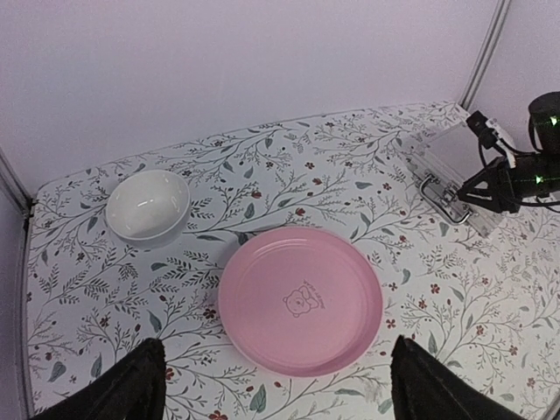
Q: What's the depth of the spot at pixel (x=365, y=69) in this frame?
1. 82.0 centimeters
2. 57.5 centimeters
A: 2
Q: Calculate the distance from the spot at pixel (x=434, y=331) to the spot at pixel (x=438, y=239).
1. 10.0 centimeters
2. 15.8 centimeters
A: 2
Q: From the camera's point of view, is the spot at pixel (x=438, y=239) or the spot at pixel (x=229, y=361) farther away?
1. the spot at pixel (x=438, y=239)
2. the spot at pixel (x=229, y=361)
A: 1
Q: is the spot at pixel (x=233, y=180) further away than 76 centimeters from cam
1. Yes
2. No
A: 2
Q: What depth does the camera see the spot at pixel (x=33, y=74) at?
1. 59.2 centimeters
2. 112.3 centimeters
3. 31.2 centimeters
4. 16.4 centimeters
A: 3
